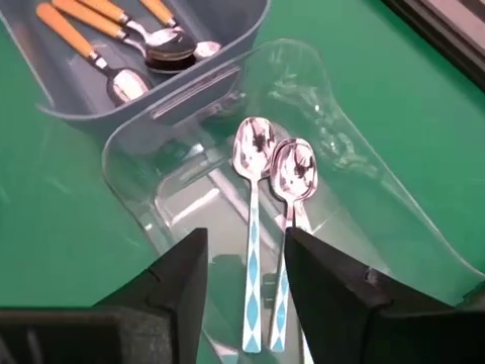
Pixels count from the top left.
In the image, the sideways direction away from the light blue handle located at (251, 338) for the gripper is left.
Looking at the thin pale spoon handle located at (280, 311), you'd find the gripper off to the left in this shot.
